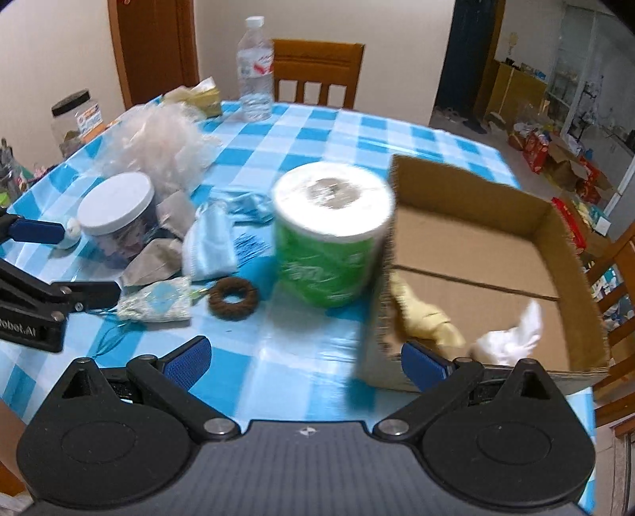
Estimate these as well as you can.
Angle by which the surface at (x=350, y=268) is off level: 90 deg
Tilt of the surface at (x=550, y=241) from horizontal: 88 deg
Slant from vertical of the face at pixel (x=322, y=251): 2 deg
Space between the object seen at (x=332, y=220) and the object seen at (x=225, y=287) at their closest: 0.9 inches
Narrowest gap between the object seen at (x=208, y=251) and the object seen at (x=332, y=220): 1.7 inches
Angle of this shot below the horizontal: 49 deg
